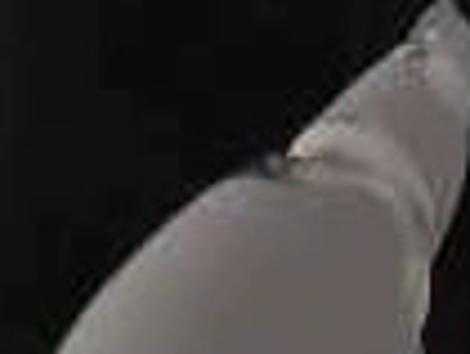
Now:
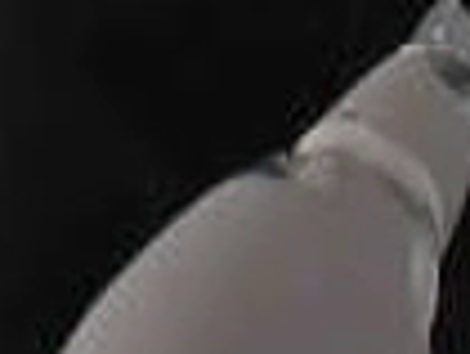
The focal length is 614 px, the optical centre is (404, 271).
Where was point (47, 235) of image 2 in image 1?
[45, 222]
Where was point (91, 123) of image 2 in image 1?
[93, 113]
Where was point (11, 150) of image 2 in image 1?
[13, 135]
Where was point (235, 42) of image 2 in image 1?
[237, 41]
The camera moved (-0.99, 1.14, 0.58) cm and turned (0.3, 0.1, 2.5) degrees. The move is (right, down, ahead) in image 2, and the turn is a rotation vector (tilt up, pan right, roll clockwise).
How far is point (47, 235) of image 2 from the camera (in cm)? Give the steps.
Match in image 1: (45, 222)
Lens distortion: too large to triangulate
Depth ≈ 71.3 cm
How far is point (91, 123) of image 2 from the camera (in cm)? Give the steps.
Match in image 1: (93, 113)
Lens distortion: too large to triangulate
Depth ≈ 74.4 cm
